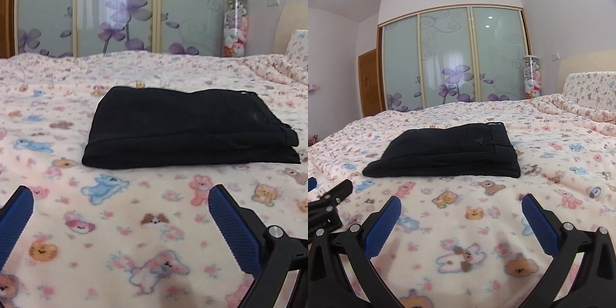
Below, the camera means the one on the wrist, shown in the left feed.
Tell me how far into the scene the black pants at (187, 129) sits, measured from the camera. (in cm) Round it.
Close to 26 centimetres.

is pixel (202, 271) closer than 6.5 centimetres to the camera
no

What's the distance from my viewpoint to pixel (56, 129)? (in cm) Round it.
It's 31 centimetres away.

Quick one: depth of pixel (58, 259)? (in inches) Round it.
Around 5 inches.

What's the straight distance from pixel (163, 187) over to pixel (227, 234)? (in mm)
127 millimetres

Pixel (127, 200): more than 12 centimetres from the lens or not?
yes

